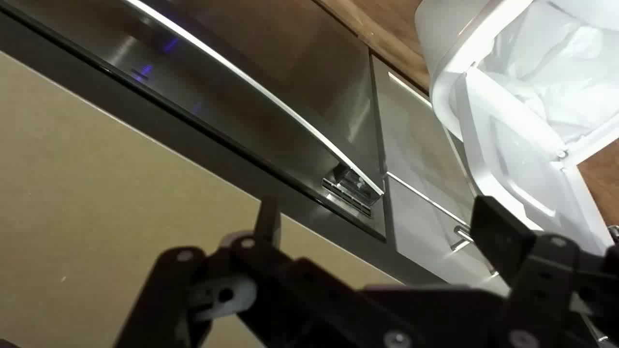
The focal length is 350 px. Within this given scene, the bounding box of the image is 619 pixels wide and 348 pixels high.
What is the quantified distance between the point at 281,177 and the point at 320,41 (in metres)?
0.516

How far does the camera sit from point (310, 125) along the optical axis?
36.5 cm

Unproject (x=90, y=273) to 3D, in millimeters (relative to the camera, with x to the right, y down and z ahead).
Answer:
(-228, 101, 366)

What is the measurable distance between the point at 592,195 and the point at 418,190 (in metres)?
1.173

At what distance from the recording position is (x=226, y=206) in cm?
30.7

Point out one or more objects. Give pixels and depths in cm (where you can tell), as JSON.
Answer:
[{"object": "tan-brown countertop", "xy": [96, 203], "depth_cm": 31.3}, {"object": "metal bar handle", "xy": [464, 236]}]

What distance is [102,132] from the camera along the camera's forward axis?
274 mm

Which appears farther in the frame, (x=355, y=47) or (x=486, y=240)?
(x=355, y=47)

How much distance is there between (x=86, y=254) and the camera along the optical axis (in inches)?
13.80

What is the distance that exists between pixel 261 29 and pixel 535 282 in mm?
618

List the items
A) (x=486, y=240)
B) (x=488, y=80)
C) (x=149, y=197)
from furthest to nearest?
(x=488, y=80)
(x=149, y=197)
(x=486, y=240)

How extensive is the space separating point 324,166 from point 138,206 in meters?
0.192

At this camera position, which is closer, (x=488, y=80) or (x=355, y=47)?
(x=488, y=80)

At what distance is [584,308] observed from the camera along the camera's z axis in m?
0.114

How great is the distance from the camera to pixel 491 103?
59.7 centimetres

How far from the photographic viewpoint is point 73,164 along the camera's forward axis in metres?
0.290

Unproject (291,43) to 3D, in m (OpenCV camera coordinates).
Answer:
(-0.036, -0.245, 0.659)

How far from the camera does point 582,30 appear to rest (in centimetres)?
69.7
